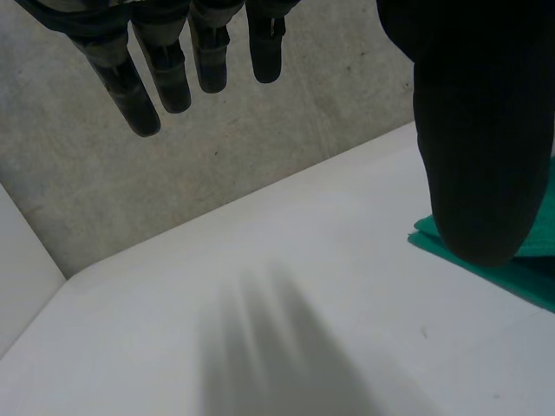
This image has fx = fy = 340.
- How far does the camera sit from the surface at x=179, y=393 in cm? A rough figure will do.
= 23
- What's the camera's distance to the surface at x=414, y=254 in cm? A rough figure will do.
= 27
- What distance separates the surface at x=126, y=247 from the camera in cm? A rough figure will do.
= 67
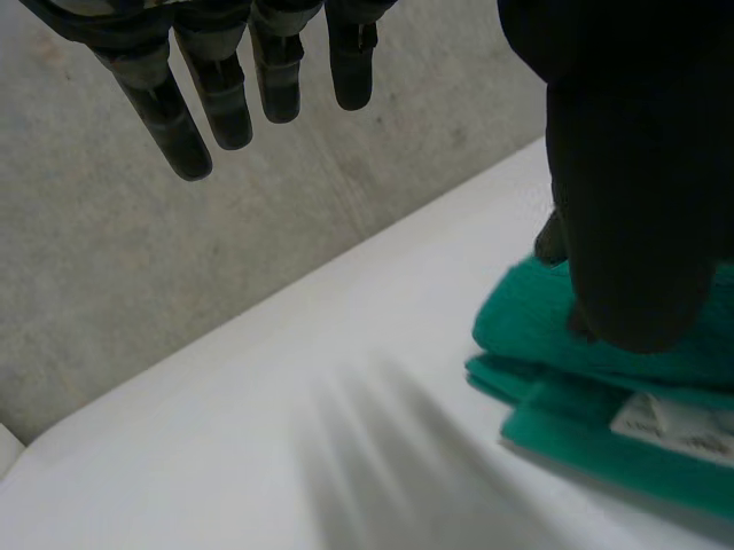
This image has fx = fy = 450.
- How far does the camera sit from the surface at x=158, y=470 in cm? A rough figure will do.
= 37
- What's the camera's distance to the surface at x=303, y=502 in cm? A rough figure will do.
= 26
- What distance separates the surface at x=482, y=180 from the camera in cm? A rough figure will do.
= 71
